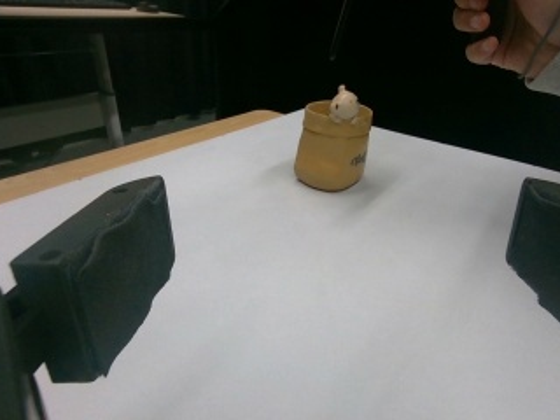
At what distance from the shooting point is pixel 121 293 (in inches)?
2.93

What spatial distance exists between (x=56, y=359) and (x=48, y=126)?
6.291 ft

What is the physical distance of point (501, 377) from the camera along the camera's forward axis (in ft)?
0.68

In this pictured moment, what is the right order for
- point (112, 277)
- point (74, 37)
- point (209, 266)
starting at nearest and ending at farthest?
point (112, 277), point (209, 266), point (74, 37)

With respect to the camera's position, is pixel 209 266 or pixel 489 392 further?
pixel 209 266

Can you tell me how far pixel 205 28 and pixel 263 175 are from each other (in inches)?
52.47

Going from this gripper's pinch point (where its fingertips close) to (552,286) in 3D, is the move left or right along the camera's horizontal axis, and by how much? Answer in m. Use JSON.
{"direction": "right", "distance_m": 0.039}

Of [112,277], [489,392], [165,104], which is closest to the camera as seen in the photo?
[112,277]

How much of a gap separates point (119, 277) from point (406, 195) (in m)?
0.37

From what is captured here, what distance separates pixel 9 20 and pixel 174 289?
104.1cm

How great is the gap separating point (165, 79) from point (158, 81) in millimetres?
56

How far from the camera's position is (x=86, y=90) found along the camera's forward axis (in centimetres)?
191.3

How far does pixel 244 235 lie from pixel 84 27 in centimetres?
111.3

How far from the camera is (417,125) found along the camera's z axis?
918 millimetres

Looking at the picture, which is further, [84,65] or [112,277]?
[84,65]

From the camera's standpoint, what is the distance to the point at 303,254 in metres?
0.31

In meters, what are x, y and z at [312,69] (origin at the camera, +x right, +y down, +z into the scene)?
(0.104, -0.440, 1.180)

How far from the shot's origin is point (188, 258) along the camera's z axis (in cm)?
30.2

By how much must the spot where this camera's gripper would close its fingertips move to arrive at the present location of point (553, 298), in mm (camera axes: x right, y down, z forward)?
(39, 17, -33)

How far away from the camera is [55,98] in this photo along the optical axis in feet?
5.67

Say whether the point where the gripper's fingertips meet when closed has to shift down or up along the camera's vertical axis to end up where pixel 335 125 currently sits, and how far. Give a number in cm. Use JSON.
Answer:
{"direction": "up", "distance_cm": 8.5}

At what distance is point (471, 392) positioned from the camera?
20.0cm

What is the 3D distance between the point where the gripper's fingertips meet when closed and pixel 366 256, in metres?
0.21

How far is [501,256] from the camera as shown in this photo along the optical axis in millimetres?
310

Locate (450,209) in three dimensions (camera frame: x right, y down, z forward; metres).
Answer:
(0.177, -0.001, 0.378)

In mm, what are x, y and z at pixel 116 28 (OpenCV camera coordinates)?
(-509, -569, 1237)

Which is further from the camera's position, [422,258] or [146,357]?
[422,258]
